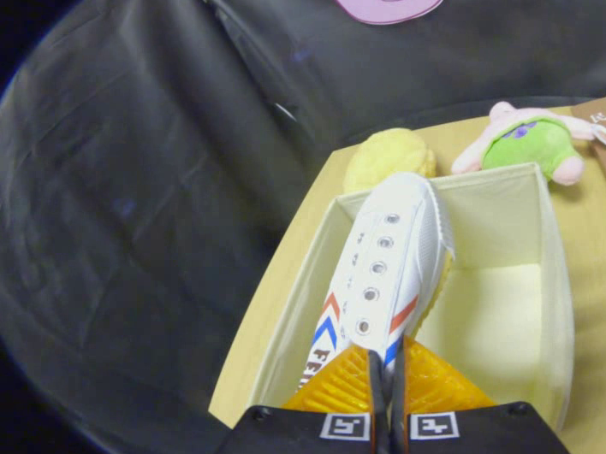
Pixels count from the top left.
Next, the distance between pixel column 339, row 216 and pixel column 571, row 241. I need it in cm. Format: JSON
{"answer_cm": 28.1}
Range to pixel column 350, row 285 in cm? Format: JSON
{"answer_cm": 14.7}
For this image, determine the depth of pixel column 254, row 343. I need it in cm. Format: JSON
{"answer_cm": 47.1}
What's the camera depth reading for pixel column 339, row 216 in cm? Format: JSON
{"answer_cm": 26.8}
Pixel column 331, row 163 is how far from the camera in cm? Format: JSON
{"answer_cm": 72.0}
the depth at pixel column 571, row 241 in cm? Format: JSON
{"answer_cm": 21.8}
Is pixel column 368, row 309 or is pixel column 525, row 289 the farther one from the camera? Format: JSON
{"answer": "pixel column 525, row 289"}
